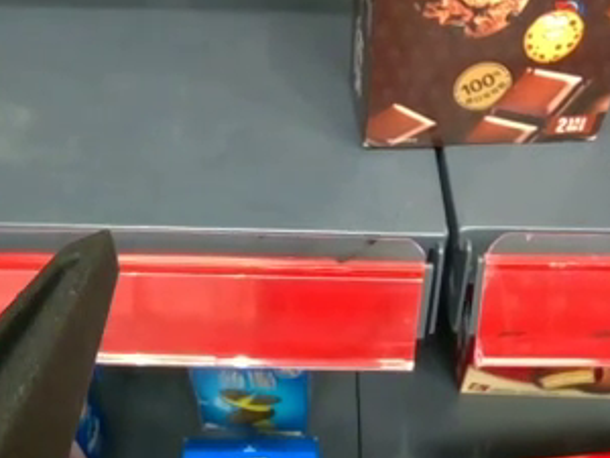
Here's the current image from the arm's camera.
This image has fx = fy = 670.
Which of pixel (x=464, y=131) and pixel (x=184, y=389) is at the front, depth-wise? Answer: pixel (x=464, y=131)
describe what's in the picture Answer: A dark gripper finger sits in front of grey store shelves with red strips along the edge, with a brown chocolate-themed box on the upper shelf and blue packages plus part of another box below.
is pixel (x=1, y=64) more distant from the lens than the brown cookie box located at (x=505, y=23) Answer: yes
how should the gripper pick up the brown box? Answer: Grip it gently by its opposite sides so the cardboard doesn't get crushed.
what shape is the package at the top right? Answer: It's a rectangular box with flat sides.
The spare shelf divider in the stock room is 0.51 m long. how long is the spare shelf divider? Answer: The spare shelf divider is 0.51 m long.
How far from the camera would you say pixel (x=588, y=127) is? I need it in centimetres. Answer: 24.8
